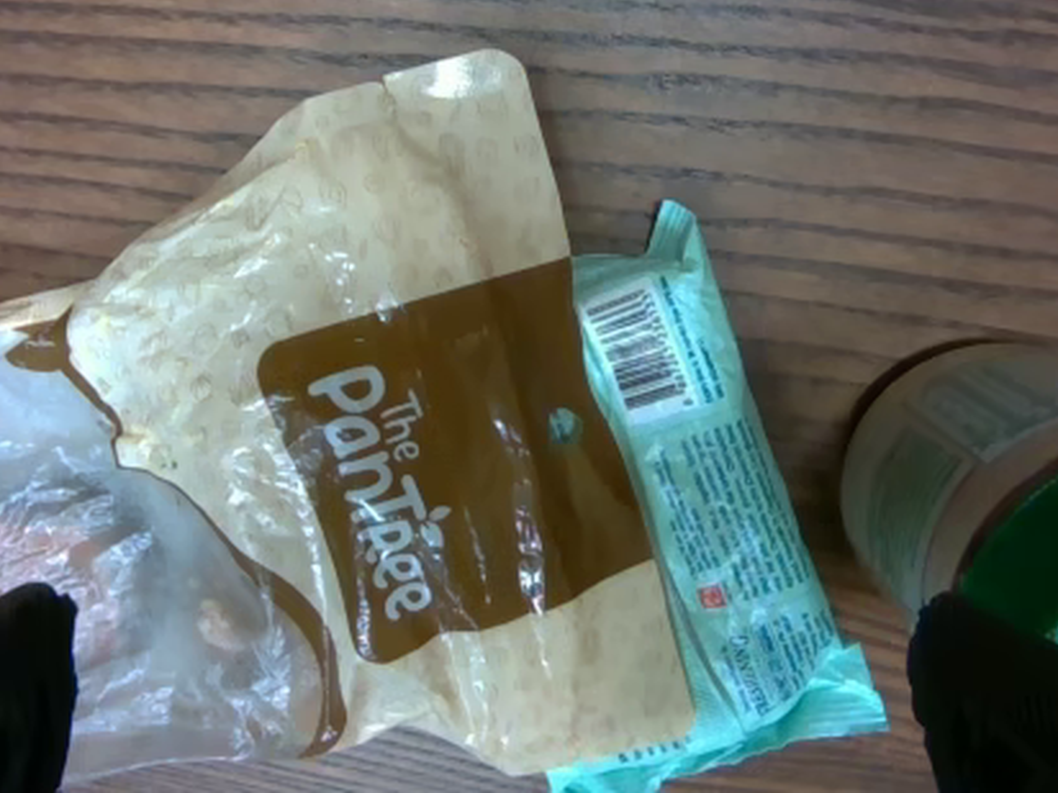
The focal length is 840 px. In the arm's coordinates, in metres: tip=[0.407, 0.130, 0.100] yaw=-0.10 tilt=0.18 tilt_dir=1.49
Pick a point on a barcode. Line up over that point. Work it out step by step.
Barcode: at (620, 316)
Going straight down, the gripper lands at: (516, 419)
Gap right in the picture ≈ 0.020 m
Gap up in the picture ≈ 0.017 m
Picture right, in the arm's axes = (cos(yaw), sin(yaw)) = (cos(-0.10), sin(-0.10)) = (0.995, -0.100)
Picture up, in the arm's axes = (-sin(yaw), cos(yaw)) = (0.100, 0.995)
Move = gap right × picture right + gap up × picture up = 0.020 × (0.995, -0.100) + 0.017 × (0.100, 0.995) = (0.022, 0.015) m
New position = tip + move = (0.407, 0.130) + (0.022, 0.015) = (0.429, 0.145) m
Length of the move = √(0.022² + 0.015²) = 0.027 m
Lined up before the move (within 0.02 m)? 0.027 ≥ 0.02, so no
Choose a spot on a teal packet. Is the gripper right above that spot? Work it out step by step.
Teal packet: at (774, 673)
Going straight down, the gripper lands at: (516, 419)
Gap right in the picture ≈ 0.057 m
Gap up in the picture ≈ -0.062 m
Picture right, in the arm's axes = (cos(yaw), sin(yaw)) = (cos(-0.10), sin(-0.10)) = (0.995, -0.100)
Picture up, in the arm's axes = (-sin(yaw), cos(yaw)) = (0.100, 0.995)
Move = gap right × picture right + gap up × picture up = 0.057 × (0.995, -0.100) + (-0.062) × (0.100, 0.995) = (0.051, -0.067) m
New position = tip + move = (0.407, 0.130) + (0.051, -0.067) = (0.458, 0.063) m
Length of the move = √(0.051² + (-0.067)²) = 0.084 m
Lined up (within 0.02 m)? 0.084 ≥ 0.02, so no
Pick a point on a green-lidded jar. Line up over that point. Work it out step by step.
Green-lidded jar: at (1054, 499)
Going straight down, the gripper lands at: (516, 419)
Gap right in the picture ≈ 0.084 m
Gap up in the picture ≈ -0.001 m
Picture right, in the arm's axes = (cos(yaw), sin(yaw)) = (cos(-0.10), sin(-0.10)) = (0.995, -0.100)
Picture up, in the arm's axes = (-sin(yaw), cos(yaw)) = (0.100, 0.995)
Move = gap right × picture right + gap up × picture up = 0.084 × (0.995, -0.100) + (-0.001) × (0.100, 0.995) = (0.083, -0.009) m
New position = tip + move = (0.407, 0.130) + (0.083, -0.009) = (0.490, 0.121) m
Length of the move = √(0.083² + (-0.009)²) = 0.083 m
Lined up before the move (within 0.02 m)? 0.083 ≥ 0.02, so no
